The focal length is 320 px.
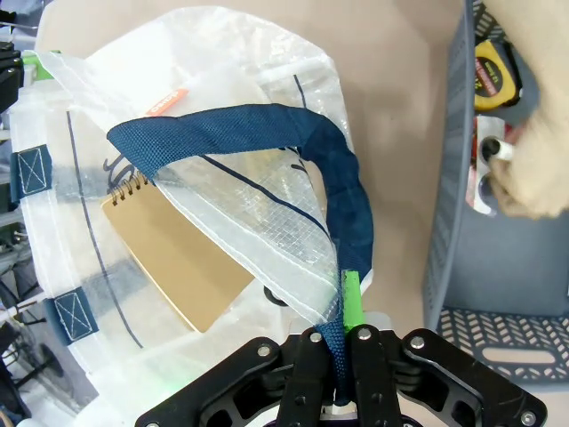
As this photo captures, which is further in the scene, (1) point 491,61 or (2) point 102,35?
(2) point 102,35

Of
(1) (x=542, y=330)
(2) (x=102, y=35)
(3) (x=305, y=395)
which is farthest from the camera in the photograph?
(2) (x=102, y=35)

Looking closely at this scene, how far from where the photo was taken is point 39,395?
1.85 meters

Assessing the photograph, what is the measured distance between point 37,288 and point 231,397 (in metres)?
2.43

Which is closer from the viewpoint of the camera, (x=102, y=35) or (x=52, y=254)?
(x=52, y=254)

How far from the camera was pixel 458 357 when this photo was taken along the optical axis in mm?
84

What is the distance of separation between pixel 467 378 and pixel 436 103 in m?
0.28

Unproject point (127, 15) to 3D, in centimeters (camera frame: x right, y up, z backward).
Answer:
(-21.7, 28.0, -34.1)

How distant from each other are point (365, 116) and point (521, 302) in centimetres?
27.6

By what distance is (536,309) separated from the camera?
289 mm

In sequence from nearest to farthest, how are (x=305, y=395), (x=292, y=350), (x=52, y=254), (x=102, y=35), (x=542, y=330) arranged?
(x=305, y=395)
(x=292, y=350)
(x=52, y=254)
(x=542, y=330)
(x=102, y=35)

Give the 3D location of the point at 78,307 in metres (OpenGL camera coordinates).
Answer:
(-0.158, -0.067, -0.204)

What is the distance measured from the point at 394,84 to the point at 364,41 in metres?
0.05

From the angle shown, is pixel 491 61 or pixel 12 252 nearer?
pixel 491 61

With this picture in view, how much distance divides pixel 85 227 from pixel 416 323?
0.35 m

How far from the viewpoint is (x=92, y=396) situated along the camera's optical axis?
1.89m

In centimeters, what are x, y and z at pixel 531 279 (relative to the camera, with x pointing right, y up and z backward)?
(27.8, -6.8, -28.5)

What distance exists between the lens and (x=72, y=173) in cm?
22.2

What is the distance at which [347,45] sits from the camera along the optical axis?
287 millimetres

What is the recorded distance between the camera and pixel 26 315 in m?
1.81

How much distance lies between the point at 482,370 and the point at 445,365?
0.48 inches

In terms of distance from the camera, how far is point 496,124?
0.23m

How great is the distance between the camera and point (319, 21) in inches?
11.31
